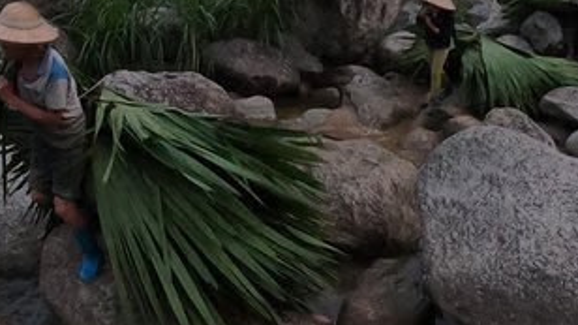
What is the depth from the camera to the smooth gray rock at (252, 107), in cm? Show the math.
Opposite edges: (235, 109), (275, 108)
Physical size parallel to the image plane ≈ 32.4 cm
Size in pixels = √((275 − 235)² + (109 − 108)²) = 40 px
Focal length ≈ 940 px
Distance = focal length × physical size ÷ size in pixels = 940 × 32.4 ÷ 40 = 761.4 cm
